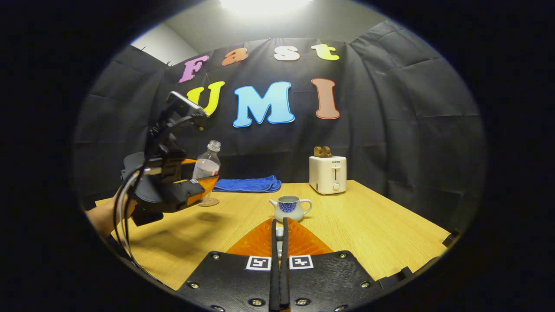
Input: The spot at pixel x=355, y=235 or the spot at pixel x=349, y=94, farther from camera?
Output: The spot at pixel x=349, y=94, it's more distant.
Input: How much further from the camera does the spot at pixel x=266, y=183 appear to be than the spot at pixel x=228, y=200? Report lengths in millimetres.
Output: That's about 156 mm.
Input: Which object lies further away from the lens, the spot at pixel x=367, y=231 or the spot at pixel x=385, y=139?
Output: I'd go with the spot at pixel x=385, y=139.
Input: Estimate depth: the spot at pixel x=359, y=194. Report lengths in millimetres.
Output: Maybe 456 mm.
Input: Not the pixel distance, the real one: how far is the spot at pixel x=349, y=94 from the spot at pixel x=367, y=231? Report lengths in millimetres.
Output: Roughly 850 mm in a straight line.
